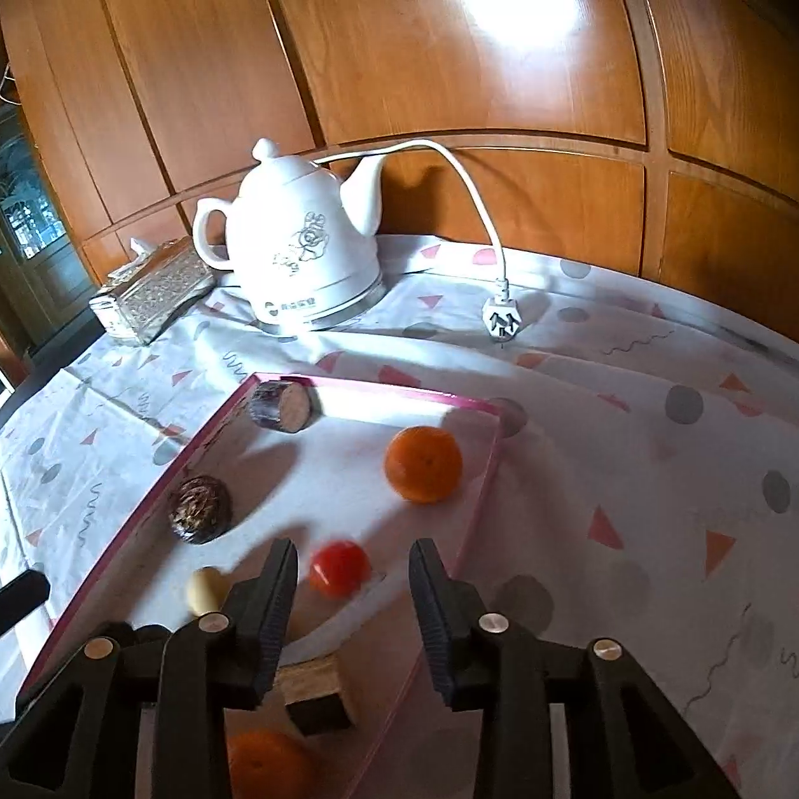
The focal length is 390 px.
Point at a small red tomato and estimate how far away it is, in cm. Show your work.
Location: (341, 567)
Endpoints: (317, 590), (360, 547)
Size in pixels = sqrt((360 - 317)^2 + (590 - 547)^2) = 61 px
Actual size: about 3.0 cm
Distance = focal length * actual size / size in pixels = 390 * 3.0 / 61 = 19.2 cm
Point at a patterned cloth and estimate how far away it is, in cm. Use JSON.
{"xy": [677, 504], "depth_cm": 16.7}
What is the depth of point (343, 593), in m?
0.180
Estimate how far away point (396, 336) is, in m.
0.328
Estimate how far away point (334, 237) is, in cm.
31.6
